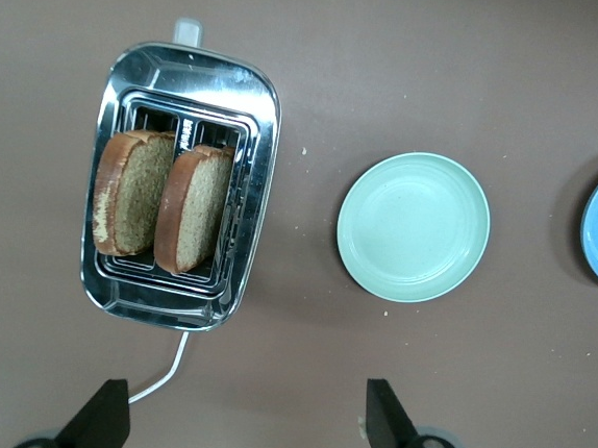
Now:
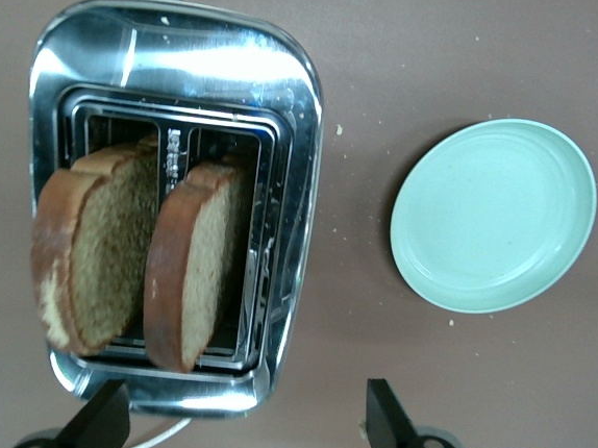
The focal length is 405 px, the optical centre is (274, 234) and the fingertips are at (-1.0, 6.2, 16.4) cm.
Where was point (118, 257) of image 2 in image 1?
[141, 198]
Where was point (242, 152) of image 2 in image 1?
[229, 149]
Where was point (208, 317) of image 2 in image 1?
[194, 244]
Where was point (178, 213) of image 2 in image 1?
[186, 162]
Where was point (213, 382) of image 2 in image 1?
[192, 297]
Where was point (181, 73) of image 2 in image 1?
[197, 87]
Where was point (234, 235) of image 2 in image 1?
[218, 200]
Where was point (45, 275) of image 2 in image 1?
[102, 189]
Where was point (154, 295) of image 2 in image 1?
[166, 207]
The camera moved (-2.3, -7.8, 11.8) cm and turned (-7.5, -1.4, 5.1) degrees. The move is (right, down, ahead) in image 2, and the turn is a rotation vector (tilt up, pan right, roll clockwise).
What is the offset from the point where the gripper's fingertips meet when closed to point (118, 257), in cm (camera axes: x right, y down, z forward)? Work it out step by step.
Same point in image 1: (141, 198)
Lens distortion: small
With the camera's turn undone = (141, 198) rotated by (7.5, 1.4, -5.1) degrees = (144, 156)
Parallax in y = 156 - 257 = -101 px
Pixels from centre = 156 - 234 = -78 px
Depth = (focal length * move down - pixels from centre * move ahead) / parallax = (405 * (-7.8) - (-78) * 11.8) / (-101) = (-3159 - (-920.4)) / (-101) = -2238.6 / (-101) = 22.2 cm
Right of the camera = (x - centre x) * depth / focal length = (118 - 274) * 22.2 / 405 = -8.6 cm
Down from the camera = (y - centre y) * depth / focal length = (257 - 234) * 22.2 / 405 = 1.3 cm
Offset = (right, down, depth) - fingertips = (-8.6, 1.3, 22.2) - (-1.0, 6.2, 16.4) = (-7.6, -4.9, 5.8) cm
Between the fingers? no
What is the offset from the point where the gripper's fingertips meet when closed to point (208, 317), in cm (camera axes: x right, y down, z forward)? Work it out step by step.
Same point in image 1: (194, 244)
Lens distortion: small
With the camera's turn undone = (194, 244) rotated by (7.5, 1.4, -5.1) degrees = (203, 198)
Parallax in y = 198 - 317 = -119 px
Pixels from centre = 198 - 234 = -36 px
Depth = (focal length * move down - pixels from centre * move ahead) / parallax = (405 * (-7.8) - (-36) * 11.8) / (-119) = (-3159 - (-424.8)) / (-119) = -2734.2 / (-119) = 23.0 cm
Right of the camera = (x - centre x) * depth / focal length = (208 - 274) * 23.0 / 405 = -3.7 cm
Down from the camera = (y - centre y) * depth / focal length = (317 - 234) * 23.0 / 405 = 4.7 cm
Offset = (right, down, depth) - fingertips = (-3.7, 4.7, 23.0) - (-1.0, 6.2, 16.4) = (-2.7, -1.5, 6.6) cm
Between the fingers? no
